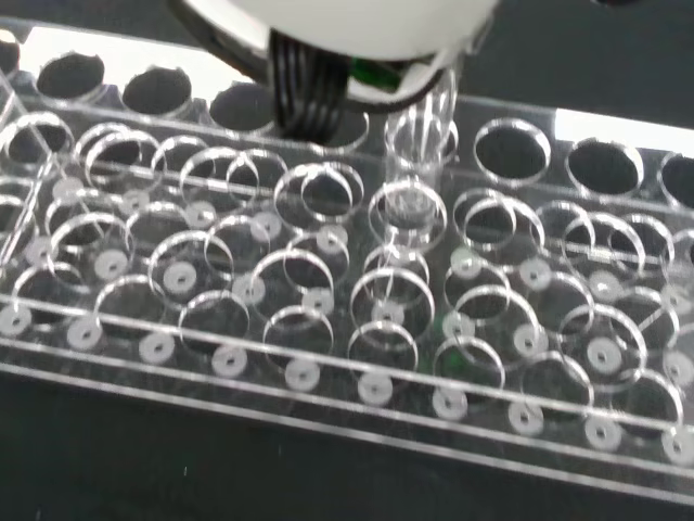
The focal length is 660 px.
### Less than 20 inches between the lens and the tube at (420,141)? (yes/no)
yes

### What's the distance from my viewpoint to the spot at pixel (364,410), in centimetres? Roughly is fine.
About 21 centimetres from the camera.

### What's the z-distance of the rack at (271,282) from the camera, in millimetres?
That's 230 millimetres.

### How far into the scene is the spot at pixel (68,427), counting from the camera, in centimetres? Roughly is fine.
It's 21 centimetres away.

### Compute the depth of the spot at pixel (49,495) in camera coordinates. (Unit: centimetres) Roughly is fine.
Roughly 20 centimetres from the viewpoint.

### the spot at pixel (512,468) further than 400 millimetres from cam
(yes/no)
no

